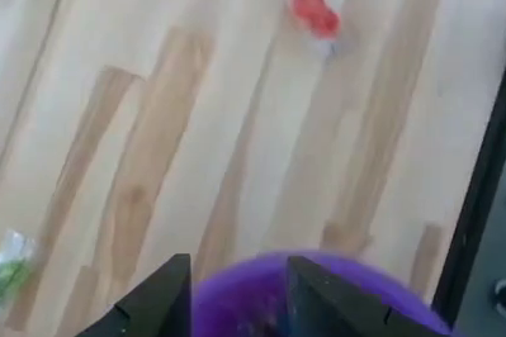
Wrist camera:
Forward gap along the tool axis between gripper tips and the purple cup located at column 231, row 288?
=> 7.7 cm
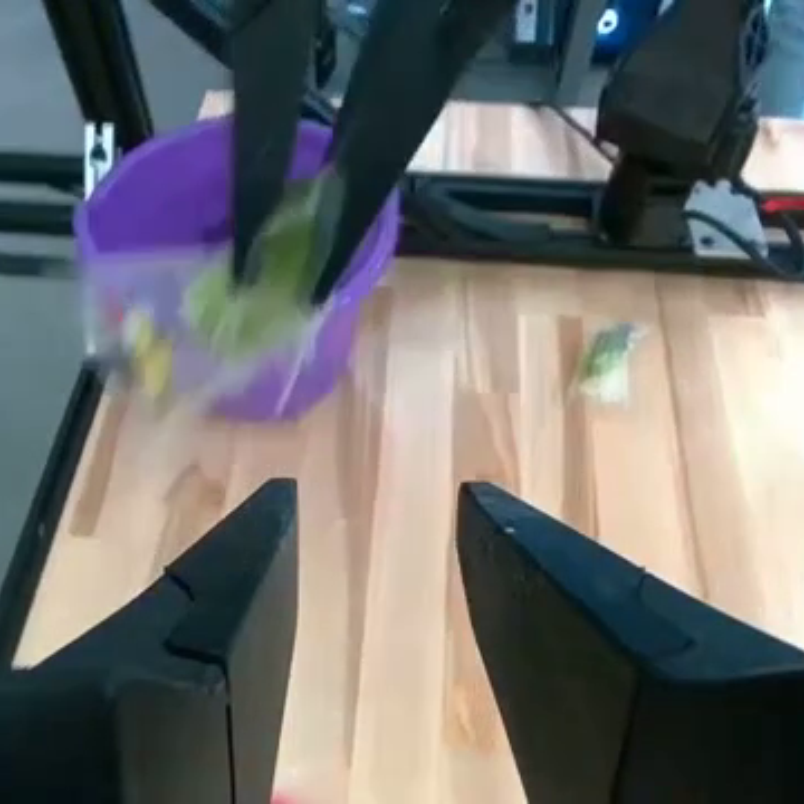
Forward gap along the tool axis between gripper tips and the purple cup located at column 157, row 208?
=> 34.7 cm
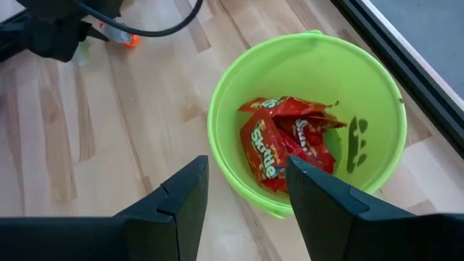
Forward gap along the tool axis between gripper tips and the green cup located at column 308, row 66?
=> 13.8 cm
